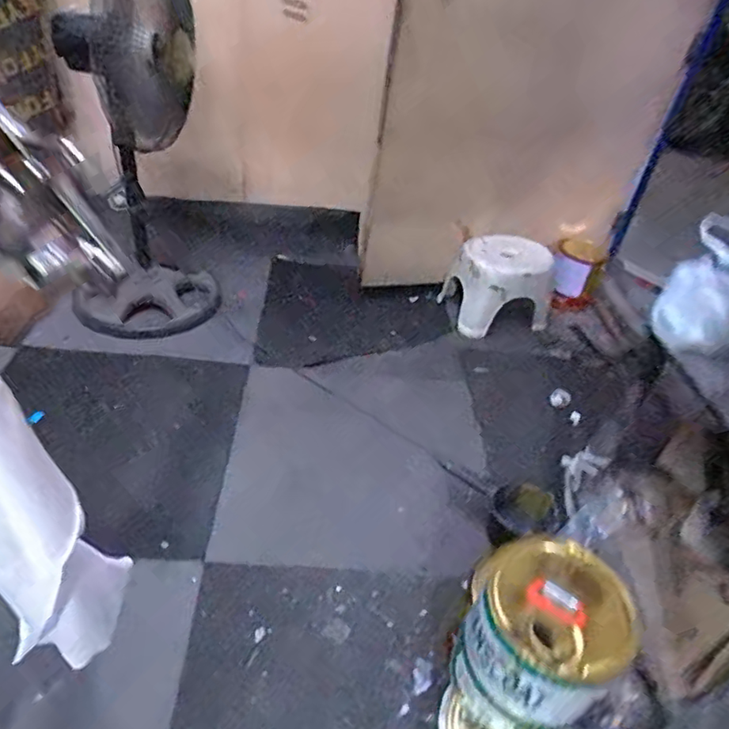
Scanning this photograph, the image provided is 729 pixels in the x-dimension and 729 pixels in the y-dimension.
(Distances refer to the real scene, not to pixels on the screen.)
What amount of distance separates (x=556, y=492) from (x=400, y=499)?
33.3 cm

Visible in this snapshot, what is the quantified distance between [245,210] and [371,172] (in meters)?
0.47

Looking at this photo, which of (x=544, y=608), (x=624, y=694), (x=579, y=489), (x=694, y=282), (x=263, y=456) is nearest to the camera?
(x=544, y=608)

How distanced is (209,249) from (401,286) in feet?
2.19

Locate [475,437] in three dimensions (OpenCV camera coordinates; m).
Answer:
(0.285, 0.187, 1.442)

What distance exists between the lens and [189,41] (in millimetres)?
1330

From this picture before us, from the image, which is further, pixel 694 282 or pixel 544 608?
pixel 694 282

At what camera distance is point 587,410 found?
152.1 centimetres

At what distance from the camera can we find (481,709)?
673mm

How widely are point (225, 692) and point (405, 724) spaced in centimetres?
29.6

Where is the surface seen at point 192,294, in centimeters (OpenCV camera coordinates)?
(-52.5, -21.5, 170.0)

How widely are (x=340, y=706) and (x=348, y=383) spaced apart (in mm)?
869

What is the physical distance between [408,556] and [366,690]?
0.984ft

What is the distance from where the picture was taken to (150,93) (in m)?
1.40

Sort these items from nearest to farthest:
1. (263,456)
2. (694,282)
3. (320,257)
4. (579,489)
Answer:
(694,282) < (579,489) < (263,456) < (320,257)

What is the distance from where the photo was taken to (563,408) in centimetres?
157.7

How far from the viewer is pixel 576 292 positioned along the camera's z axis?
6.655 feet

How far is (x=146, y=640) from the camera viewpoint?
0.95 meters

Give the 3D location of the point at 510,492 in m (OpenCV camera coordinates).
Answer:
(0.316, 0.277, 1.210)

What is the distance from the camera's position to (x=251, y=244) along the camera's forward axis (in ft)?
6.58

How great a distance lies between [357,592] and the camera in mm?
1049

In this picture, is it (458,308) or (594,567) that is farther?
(458,308)
